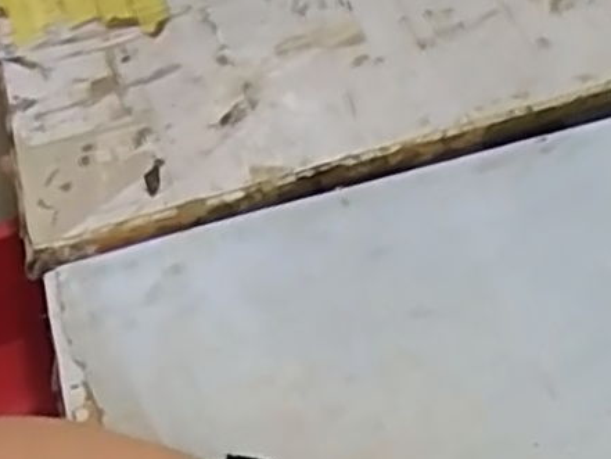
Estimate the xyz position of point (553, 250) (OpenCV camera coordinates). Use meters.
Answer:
(0.116, 0.010, 0.444)

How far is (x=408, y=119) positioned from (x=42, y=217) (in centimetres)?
19.4

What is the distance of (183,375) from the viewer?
1.379ft

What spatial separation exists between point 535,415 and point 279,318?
0.12 m

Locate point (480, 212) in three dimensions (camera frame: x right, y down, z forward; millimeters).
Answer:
(85, -8, 458)

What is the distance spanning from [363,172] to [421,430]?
139 millimetres

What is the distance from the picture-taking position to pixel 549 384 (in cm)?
41.1

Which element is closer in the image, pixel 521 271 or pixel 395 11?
pixel 521 271

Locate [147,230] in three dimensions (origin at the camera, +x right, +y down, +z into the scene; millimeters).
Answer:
(-78, 0, 469)

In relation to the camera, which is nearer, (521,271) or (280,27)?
(521,271)

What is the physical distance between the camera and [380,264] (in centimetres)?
44.5

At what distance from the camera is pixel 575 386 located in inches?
16.18

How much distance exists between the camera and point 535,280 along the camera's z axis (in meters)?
0.44

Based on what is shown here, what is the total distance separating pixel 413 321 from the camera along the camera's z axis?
430 millimetres

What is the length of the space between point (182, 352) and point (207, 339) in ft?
0.04

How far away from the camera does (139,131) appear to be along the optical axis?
0.50 metres

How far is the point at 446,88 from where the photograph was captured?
50.6 centimetres

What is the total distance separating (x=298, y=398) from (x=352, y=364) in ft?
0.09

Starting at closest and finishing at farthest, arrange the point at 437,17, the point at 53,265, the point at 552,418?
the point at 552,418 < the point at 53,265 < the point at 437,17

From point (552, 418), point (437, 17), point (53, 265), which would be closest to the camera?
point (552, 418)

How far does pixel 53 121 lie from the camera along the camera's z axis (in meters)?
0.51

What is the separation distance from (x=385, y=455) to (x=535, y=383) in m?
0.07
